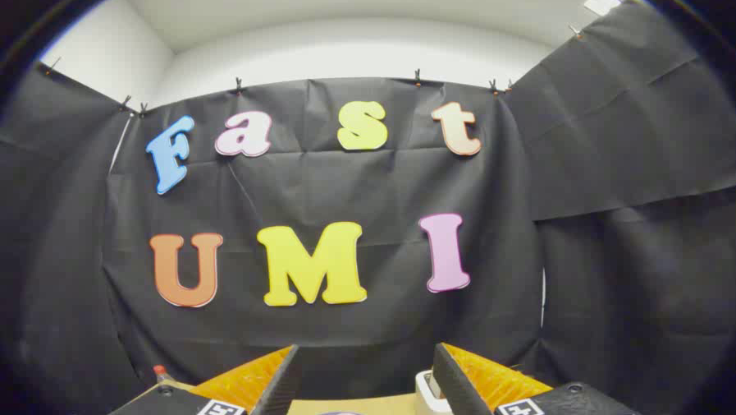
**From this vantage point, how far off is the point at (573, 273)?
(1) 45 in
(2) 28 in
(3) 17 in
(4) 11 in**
2

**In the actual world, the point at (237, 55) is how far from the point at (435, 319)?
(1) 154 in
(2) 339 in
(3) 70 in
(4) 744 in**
3

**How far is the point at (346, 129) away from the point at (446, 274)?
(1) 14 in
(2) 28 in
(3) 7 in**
2

